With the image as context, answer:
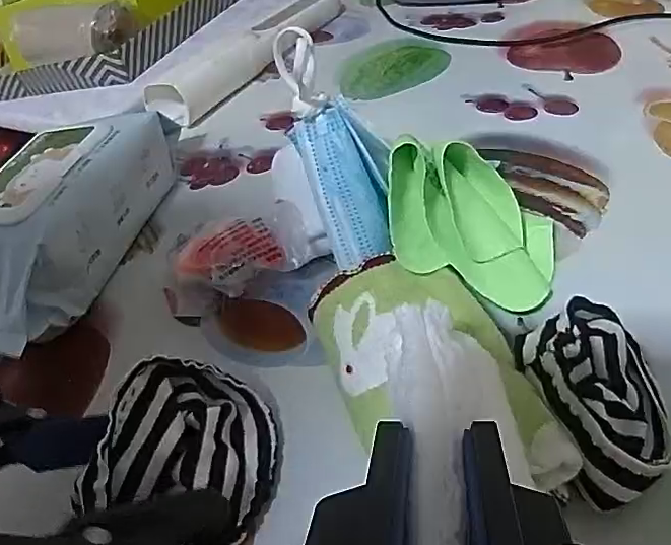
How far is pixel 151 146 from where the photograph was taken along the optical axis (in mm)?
352

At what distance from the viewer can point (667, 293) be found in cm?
22.8

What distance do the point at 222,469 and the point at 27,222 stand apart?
0.162 meters

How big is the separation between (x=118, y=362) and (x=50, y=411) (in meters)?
0.042

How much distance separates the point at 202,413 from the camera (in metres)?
0.209

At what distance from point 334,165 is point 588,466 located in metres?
0.142

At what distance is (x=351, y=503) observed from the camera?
0.092 m

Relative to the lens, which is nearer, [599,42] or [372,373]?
[372,373]

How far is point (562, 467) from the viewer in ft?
0.534

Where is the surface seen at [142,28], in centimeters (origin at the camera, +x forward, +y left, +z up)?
(58.4, 20.3, 24.5)

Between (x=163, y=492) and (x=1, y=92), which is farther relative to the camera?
(x=1, y=92)

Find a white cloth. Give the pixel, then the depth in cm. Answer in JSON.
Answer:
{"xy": [433, 519], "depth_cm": 10.8}

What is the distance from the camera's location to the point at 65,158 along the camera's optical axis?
0.312m

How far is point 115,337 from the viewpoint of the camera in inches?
11.58

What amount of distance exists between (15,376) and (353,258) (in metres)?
0.191

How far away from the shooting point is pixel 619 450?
0.528ft

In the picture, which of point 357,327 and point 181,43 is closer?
point 357,327

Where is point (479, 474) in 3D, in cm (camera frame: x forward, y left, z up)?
(9.9, -2.3, -3.4)
